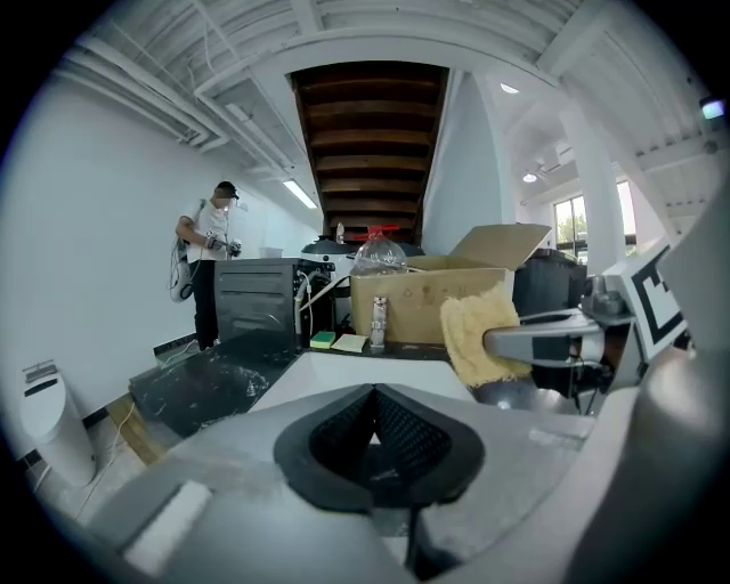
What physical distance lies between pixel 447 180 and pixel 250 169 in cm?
276.9

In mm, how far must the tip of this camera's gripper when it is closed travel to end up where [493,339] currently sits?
113

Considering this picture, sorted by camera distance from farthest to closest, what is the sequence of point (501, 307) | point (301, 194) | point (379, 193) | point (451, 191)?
point (301, 194) → point (379, 193) → point (451, 191) → point (501, 307)

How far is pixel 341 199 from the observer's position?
2.059 meters

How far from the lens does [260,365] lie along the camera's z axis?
1.239ft

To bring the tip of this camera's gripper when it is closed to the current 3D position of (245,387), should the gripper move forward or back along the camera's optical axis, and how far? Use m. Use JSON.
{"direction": "forward", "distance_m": 0.177}

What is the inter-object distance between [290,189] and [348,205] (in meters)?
1.610

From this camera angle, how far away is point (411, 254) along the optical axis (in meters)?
1.530

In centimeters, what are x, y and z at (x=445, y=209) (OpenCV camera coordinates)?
(74.2, -82.8, 147.9)

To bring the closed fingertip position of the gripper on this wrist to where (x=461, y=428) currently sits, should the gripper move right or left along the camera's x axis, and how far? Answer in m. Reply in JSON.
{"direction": "right", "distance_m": 0.026}

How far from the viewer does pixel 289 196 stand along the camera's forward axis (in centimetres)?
320.7

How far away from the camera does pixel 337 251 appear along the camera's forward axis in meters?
1.479

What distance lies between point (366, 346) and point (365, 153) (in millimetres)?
1908

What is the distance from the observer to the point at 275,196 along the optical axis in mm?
2807

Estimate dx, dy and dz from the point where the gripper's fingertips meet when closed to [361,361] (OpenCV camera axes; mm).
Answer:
(-29, 133, 355)

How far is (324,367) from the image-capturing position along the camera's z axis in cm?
41.4

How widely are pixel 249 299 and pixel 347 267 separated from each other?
0.903 metres

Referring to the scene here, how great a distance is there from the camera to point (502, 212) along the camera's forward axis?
68.7 centimetres

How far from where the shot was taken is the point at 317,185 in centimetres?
176.8

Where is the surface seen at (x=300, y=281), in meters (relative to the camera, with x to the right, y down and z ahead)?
(-0.320, -0.065, 0.778)

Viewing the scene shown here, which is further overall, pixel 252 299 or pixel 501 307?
pixel 252 299

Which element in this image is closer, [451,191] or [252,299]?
[252,299]

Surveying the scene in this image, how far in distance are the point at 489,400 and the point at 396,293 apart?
39.0 centimetres

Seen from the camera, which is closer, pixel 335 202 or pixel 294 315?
pixel 294 315

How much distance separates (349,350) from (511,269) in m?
0.598

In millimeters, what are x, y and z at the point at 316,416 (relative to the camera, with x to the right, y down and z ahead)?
(-21, 51, 61)

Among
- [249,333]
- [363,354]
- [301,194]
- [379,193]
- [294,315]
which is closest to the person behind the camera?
[363,354]
